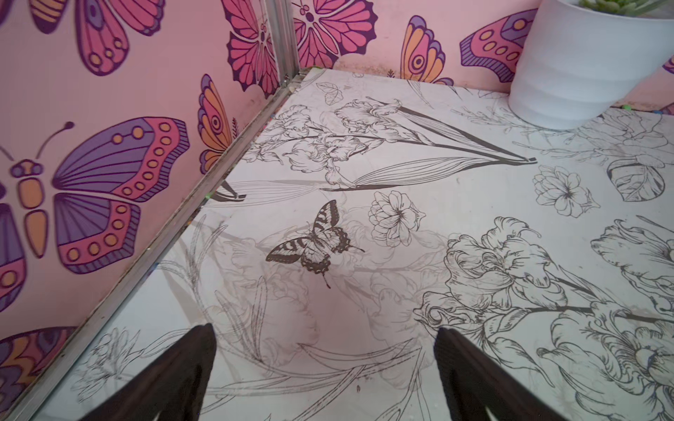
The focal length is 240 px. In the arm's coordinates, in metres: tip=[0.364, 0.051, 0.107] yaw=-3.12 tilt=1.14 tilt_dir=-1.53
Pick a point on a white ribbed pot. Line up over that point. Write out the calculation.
White ribbed pot: at (590, 53)
Going straight down, the gripper lands at: (333, 370)
Gap right in the picture ≈ 0.254 m
Gap up in the picture ≈ 0.226 m
Picture right, in the arm's axes = (cos(yaw), sin(yaw)) = (cos(-3.12), sin(-3.12)) = (-1.000, -0.022)
Picture up, in the arm's axes = (-sin(yaw), cos(yaw)) = (0.022, -1.000)
Move = gap right * picture right + gap up * picture up = 0.254 * (-1.000, -0.022) + 0.226 * (0.022, -1.000) = (-0.249, -0.232) m
New position = tip + move = (0.364, 0.051) + (-0.249, -0.232) = (0.115, -0.181) m
Distance to move = sqrt((-0.249)^2 + (-0.232)^2) = 0.340 m
Lined up to begin with (within 0.02 m)? 0.340 >= 0.02, so no
